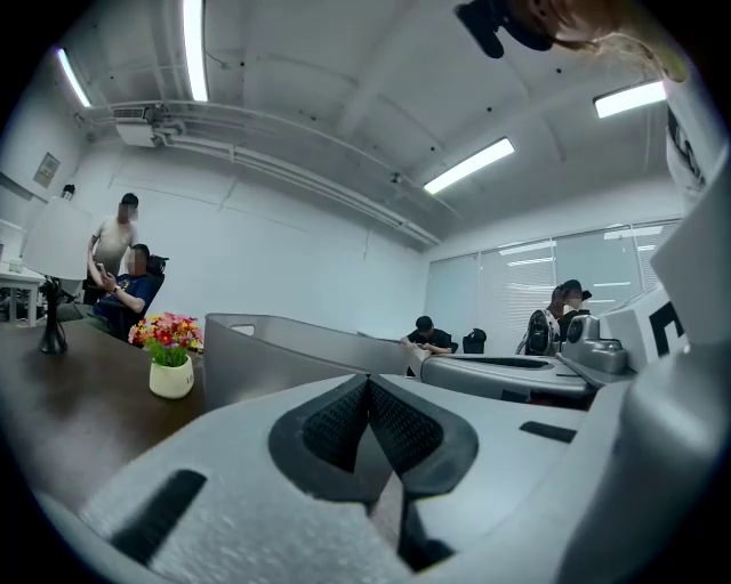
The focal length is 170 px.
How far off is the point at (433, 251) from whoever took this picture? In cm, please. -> 340.5cm
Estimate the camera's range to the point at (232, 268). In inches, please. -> 80.9in
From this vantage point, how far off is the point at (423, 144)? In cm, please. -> 213.3cm
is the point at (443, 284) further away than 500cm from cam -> No
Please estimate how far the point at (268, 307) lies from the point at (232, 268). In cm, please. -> 76.3cm
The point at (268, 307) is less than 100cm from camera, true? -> No
